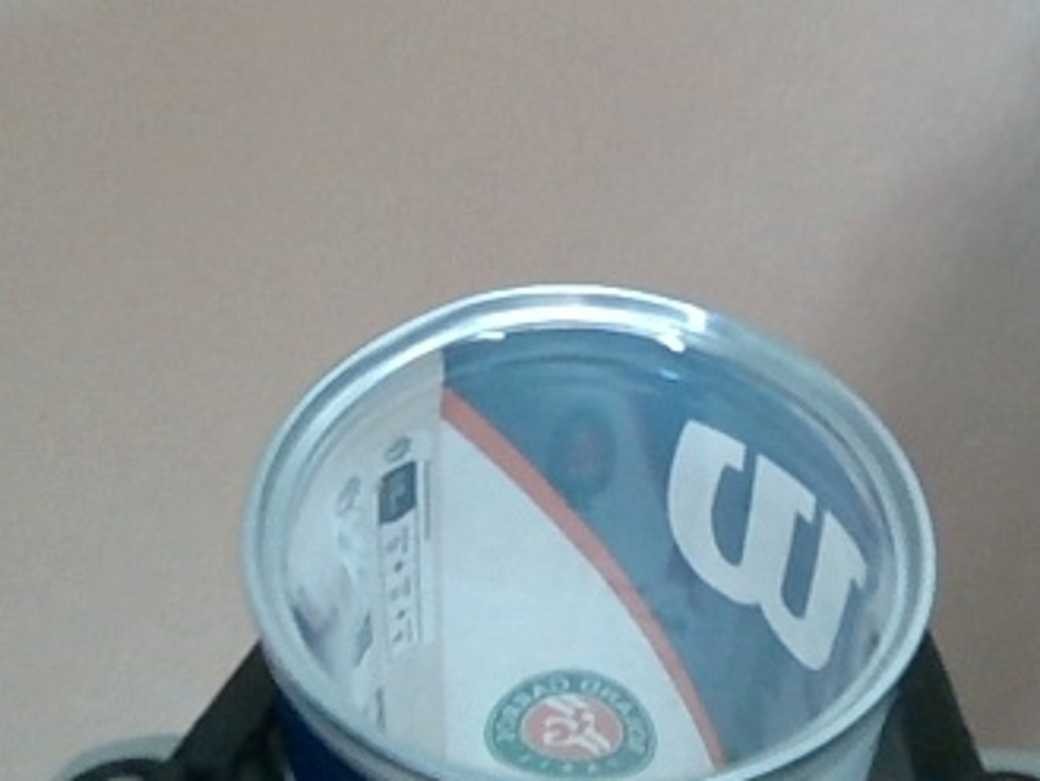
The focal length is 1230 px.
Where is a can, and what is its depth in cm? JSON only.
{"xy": [592, 558], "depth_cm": 17.9}
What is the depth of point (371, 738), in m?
0.115
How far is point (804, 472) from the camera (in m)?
0.164
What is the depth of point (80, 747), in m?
0.369
